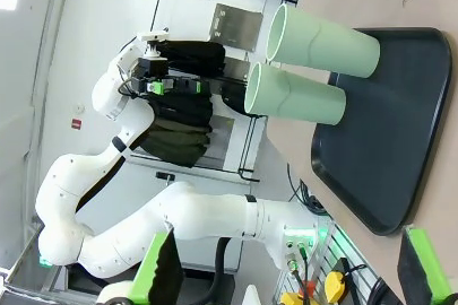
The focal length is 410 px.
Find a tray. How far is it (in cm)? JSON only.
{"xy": [371, 157], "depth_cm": 57.2}
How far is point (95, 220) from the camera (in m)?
4.32
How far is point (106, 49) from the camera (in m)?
4.09
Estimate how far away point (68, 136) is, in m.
4.20
